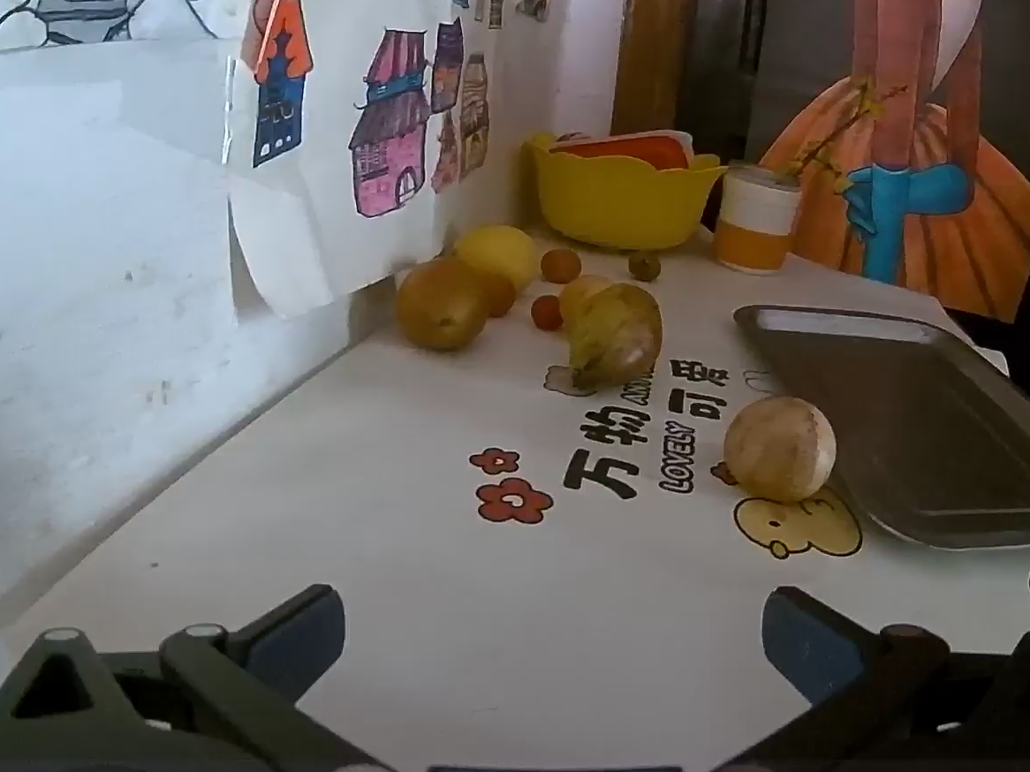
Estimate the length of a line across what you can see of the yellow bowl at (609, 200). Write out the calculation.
Physical size ≈ 16.8 cm
Edges: (537, 186), (704, 207)
Size in the image = sqrt((704 - 537)^2 + (207 - 186)^2) = 168 px
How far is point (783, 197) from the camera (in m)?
0.60
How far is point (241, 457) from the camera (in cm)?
26.6
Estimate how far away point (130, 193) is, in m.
0.19
